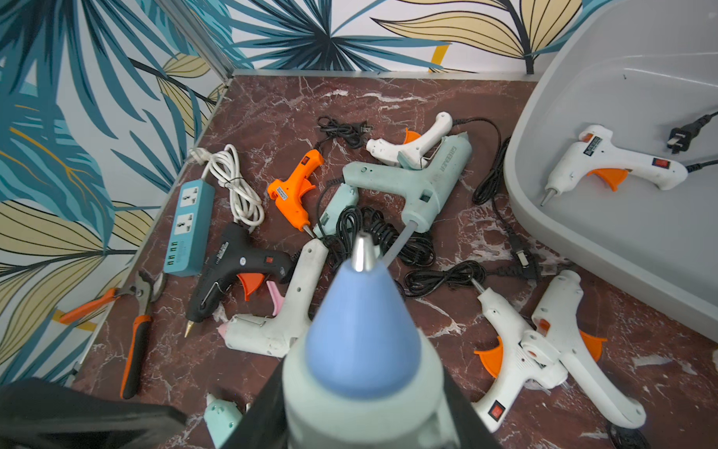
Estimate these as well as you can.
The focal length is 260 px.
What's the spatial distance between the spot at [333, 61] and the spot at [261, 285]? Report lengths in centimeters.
Approximately 43.6 centimeters.
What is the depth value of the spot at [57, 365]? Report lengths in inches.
I'd say 19.1 inches.
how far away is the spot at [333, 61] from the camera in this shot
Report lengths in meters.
Roughly 0.540 meters.
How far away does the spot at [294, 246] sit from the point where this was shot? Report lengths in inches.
16.6 inches from the camera.
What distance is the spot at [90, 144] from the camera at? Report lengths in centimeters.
The spot at [90, 144] sits about 46.2 centimeters away.
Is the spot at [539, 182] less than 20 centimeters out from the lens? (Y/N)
N.
